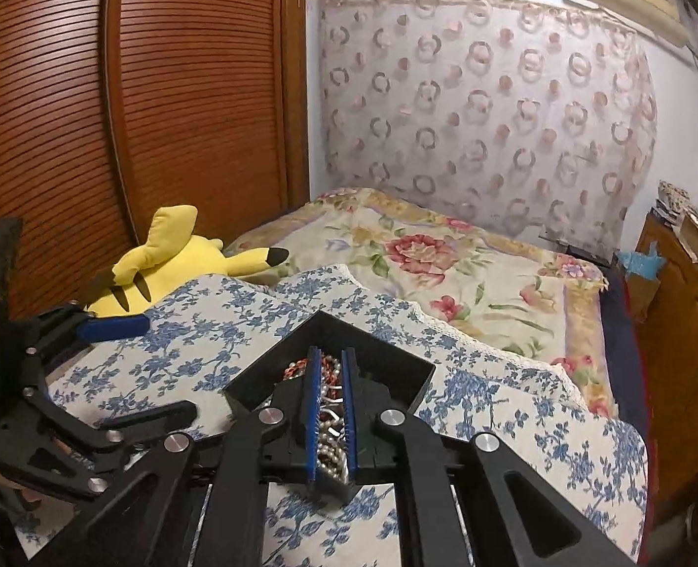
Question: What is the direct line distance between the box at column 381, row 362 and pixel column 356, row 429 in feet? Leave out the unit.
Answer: 0.7

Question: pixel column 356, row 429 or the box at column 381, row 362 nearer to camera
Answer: pixel column 356, row 429

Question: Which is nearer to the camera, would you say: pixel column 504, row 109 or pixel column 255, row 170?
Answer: pixel column 255, row 170

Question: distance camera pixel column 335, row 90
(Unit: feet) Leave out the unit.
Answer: 6.1

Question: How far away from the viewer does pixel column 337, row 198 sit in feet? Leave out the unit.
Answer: 4.4

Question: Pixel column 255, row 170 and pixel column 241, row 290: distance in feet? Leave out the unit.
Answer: 2.8

